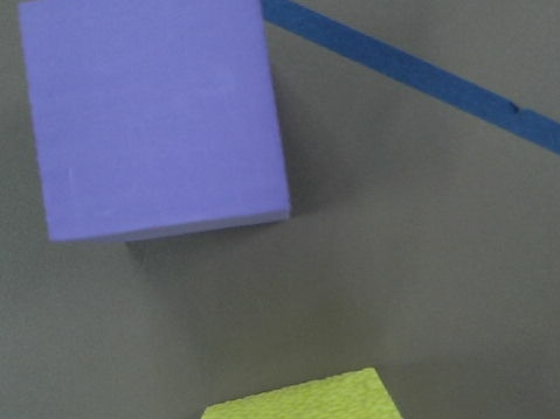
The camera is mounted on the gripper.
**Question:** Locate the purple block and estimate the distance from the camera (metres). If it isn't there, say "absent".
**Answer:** (151, 104), 0.131 m

